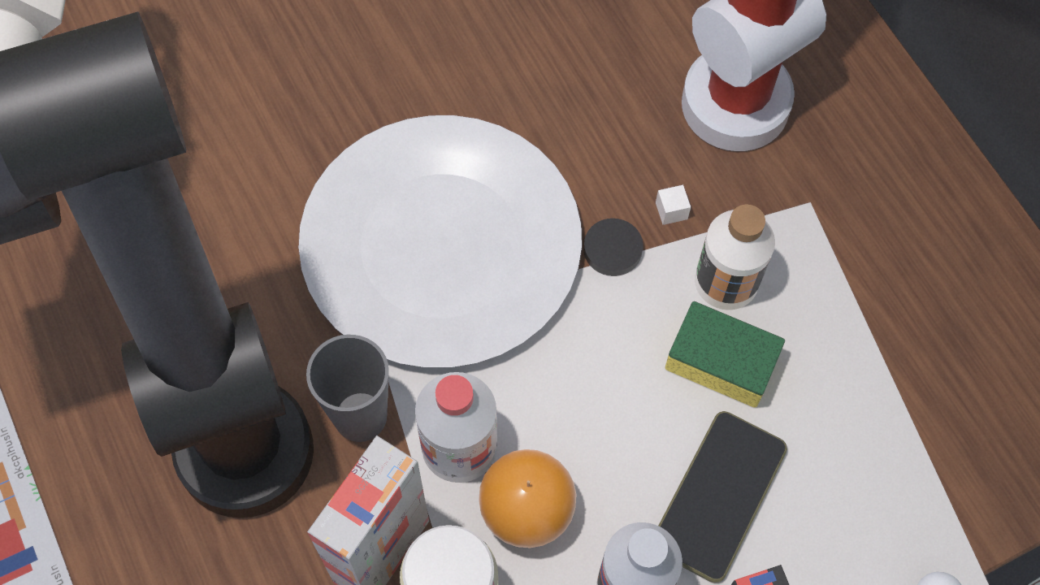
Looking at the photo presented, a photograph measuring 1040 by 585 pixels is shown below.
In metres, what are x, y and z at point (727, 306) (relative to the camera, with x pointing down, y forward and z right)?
(0.013, 1.252, 0.192)

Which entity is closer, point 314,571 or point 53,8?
point 53,8

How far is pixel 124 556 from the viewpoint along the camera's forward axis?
115.8cm

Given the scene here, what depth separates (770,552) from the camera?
3.820 ft

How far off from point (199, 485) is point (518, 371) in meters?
0.297

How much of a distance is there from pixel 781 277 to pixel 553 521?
0.338 m

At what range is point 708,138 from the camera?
132.3cm

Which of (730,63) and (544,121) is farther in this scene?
(544,121)

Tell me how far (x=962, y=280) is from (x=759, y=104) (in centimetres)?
25.3

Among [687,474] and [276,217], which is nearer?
[687,474]

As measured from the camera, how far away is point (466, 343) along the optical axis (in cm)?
122.6

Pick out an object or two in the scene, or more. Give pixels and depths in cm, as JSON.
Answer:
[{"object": "sponge", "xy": [724, 354], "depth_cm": 119.9}]

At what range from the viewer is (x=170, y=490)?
3.879 feet

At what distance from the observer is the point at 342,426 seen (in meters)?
1.157

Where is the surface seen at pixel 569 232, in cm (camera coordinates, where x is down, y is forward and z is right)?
(-5.6, 126.9, 4.7)

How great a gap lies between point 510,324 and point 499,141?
0.628 ft

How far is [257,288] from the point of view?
49.76 inches

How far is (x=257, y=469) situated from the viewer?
1144mm
